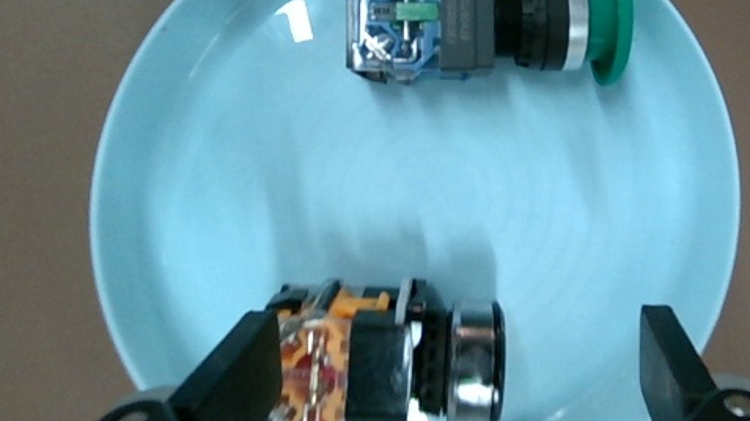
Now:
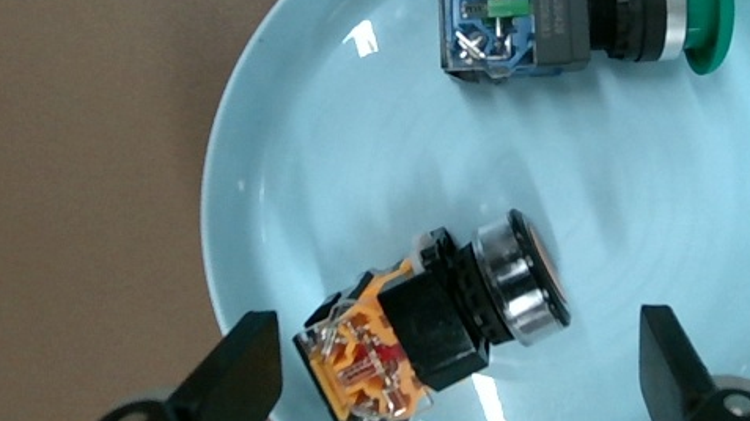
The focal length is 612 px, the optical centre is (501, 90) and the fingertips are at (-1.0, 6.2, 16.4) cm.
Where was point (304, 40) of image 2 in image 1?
[211, 30]
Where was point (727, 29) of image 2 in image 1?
[625, 44]
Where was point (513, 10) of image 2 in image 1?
[421, 14]
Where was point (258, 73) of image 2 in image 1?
[160, 61]
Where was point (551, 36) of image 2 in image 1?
[456, 42]
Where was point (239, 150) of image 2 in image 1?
[138, 138]
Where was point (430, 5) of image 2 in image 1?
[342, 3]
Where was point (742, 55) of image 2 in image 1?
[643, 68]
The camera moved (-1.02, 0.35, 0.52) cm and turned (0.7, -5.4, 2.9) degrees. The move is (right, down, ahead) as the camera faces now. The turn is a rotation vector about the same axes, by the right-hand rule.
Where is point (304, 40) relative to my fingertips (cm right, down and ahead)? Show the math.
Match in image 1: (211, 30)
Lens distortion: small
With the camera's turn undone = (211, 30) rotated by (-0.7, 5.4, -2.9) degrees = (277, 52)
Parallax in x = 277 - 304 = -27 px
Pixels from centre = 277 - 501 = -224 px
Depth = (focal length · move right - pixels from centre · move ahead) / parallax = (612 · (-1.02) - (-224) · 0.52) / (-27) = (-624.24 - (-116.48)) / (-27) = -507.76 / (-27) = 18.8 cm
Right of the camera = (x - centre x) · depth / focal length = (304 - 501) · 18.8 / 612 = -6.1 cm
Down from the camera = (y - centre y) · depth / focal length = (40 - 90) · 18.8 / 612 = -1.5 cm
Offset = (right, down, depth) - fingertips = (-6.1, -1.5, 18.8) - (-1.0, 6.2, 16.4) = (-5.1, -7.7, 2.4) cm
Between the fingers? no
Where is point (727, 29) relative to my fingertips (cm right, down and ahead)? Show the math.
Match in image 1: (625, 44)
Lens distortion: small
With the camera's turn undone = (625, 44) rotated by (-0.7, 5.4, -2.9) degrees = (684, 43)
Parallax in x = 684 - 727 = -43 px
Pixels from centre = 684 - 501 = 183 px
Depth = (focal length · move right - pixels from centre · move ahead) / parallax = (612 · (-1.02) - 183 · 0.52) / (-43) = (-624.24 - 95.16) / (-43) = -719.4 / (-43) = 16.7 cm
Right of the camera = (x - centre x) · depth / focal length = (727 - 501) · 16.7 / 612 = 6.2 cm
Down from the camera = (y - centre y) · depth / focal length = (29 - 90) · 16.7 / 612 = -1.7 cm
Offset = (right, down, depth) - fingertips = (6.2, -1.7, 16.7) - (-1.0, 6.2, 16.4) = (7.2, -7.9, 0.3) cm
Between the fingers? no
